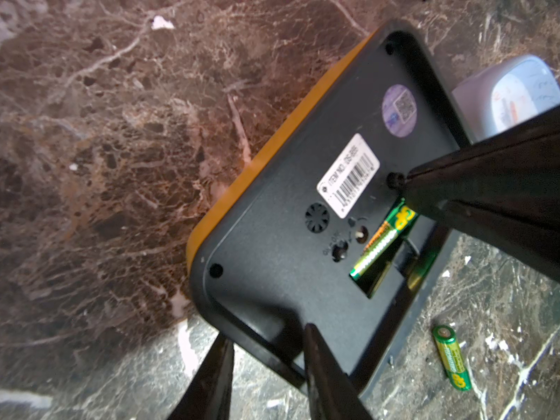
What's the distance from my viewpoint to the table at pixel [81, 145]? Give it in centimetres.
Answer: approx. 9.1 centimeters
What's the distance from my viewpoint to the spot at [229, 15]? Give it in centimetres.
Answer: approx. 11.3 centimeters
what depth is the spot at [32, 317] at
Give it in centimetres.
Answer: approx. 8.7 centimeters
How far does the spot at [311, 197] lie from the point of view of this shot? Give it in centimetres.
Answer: approx. 9.7 centimeters
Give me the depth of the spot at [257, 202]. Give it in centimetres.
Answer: approx. 8.8 centimeters
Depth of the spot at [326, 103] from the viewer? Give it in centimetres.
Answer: approx. 9.5 centimeters
